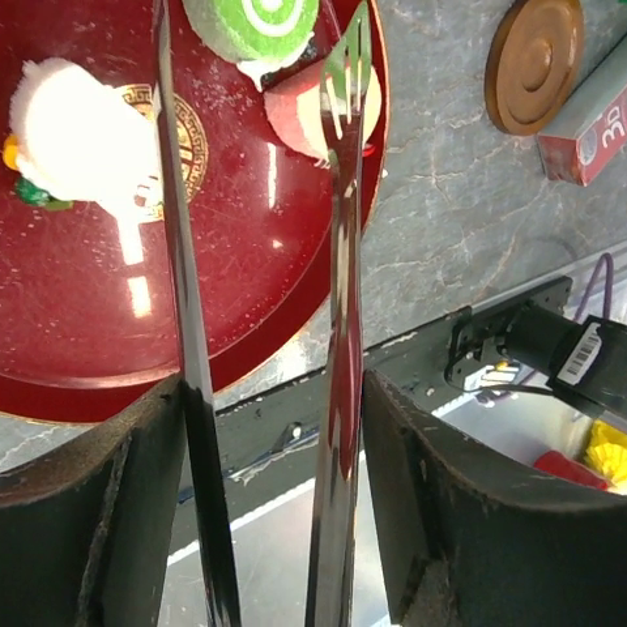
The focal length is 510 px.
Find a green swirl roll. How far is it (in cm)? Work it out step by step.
Pixel: (250, 24)
Opposite edges: (195, 31), (311, 31)
Size in the image = 311 - 195 = 116 px
Real size ≈ 5.7 cm
Distance from the camera = focal length × real size / size in the image = 510 × 5.7 / 116 = 25.1 cm
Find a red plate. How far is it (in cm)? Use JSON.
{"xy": [12, 327], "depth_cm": 26.6}
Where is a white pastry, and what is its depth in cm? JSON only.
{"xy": [84, 131], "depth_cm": 21.4}
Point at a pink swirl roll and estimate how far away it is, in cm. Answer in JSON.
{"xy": [306, 115], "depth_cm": 27.4}
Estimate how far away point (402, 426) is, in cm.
10.1
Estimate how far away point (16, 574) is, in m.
0.056
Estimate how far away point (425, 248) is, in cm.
43.3
